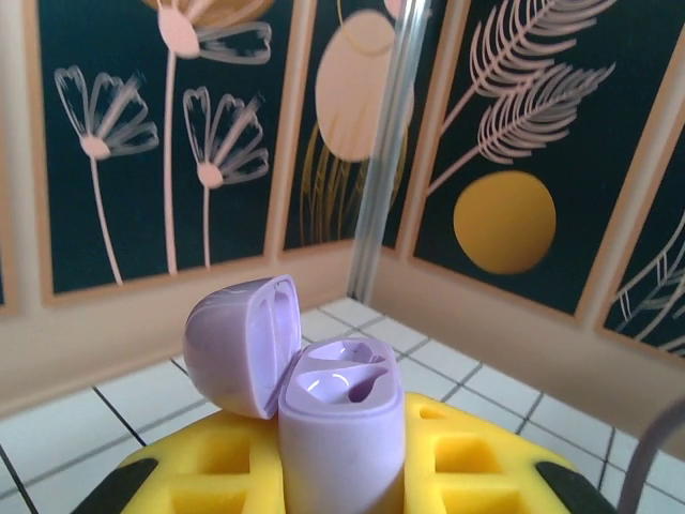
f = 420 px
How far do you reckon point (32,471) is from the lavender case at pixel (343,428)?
roughly 46.4 centimetres
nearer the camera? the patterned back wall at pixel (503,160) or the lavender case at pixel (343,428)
The lavender case is the nearer one.
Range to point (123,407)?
Maybe 47.8 centimetres.
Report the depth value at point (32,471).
38.5 centimetres.
